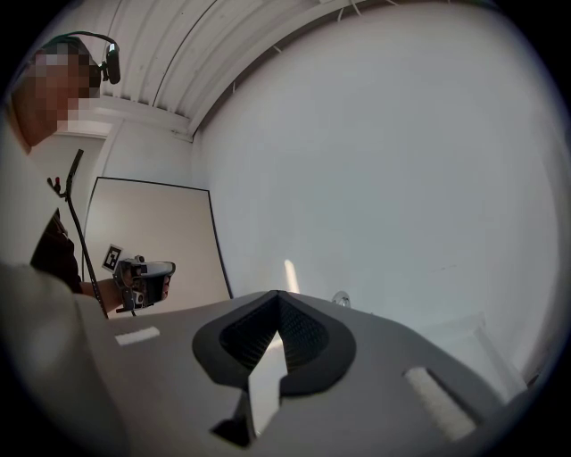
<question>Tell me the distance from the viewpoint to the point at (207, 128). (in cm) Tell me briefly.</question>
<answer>Approximately 127.7 cm.</answer>
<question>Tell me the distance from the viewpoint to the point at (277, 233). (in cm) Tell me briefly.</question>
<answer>Approximately 66.0 cm.</answer>
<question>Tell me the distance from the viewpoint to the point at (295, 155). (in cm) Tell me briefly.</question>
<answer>Approximately 60.0 cm.</answer>
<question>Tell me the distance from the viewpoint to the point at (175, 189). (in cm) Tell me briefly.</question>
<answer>Approximately 86.6 cm.</answer>
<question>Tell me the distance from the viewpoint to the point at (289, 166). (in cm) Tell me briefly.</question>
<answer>Approximately 62.1 cm.</answer>
